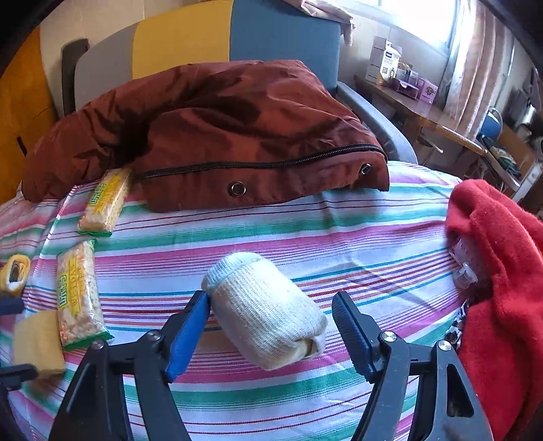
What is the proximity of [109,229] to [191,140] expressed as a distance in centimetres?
12.3

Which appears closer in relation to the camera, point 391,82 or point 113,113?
point 113,113

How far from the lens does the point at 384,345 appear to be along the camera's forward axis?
0.217ft

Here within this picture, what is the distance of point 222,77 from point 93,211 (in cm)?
19.8

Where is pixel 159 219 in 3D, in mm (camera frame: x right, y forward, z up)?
(-109, 183, 18)

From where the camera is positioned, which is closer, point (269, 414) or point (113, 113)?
point (269, 414)

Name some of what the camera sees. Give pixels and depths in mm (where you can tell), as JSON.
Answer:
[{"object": "red cloth", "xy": [502, 271]}, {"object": "brown jacket", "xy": [221, 135], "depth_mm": 182}, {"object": "rolled white sock", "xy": [263, 311], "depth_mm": 102}]

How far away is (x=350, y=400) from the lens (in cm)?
10.5

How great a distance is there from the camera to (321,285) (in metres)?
0.156

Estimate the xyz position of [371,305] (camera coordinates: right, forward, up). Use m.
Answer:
(0.080, 0.147, -0.054)

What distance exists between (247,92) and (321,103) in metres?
0.082

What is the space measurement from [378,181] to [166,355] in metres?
0.223

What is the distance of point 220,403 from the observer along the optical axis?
10.2cm

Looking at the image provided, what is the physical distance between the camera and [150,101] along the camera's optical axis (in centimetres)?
17.3

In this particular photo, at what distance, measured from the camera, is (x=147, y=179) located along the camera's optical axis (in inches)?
7.17

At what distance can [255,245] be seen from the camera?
0.174m

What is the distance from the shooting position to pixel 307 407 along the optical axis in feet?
0.340

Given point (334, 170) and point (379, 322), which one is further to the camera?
point (334, 170)
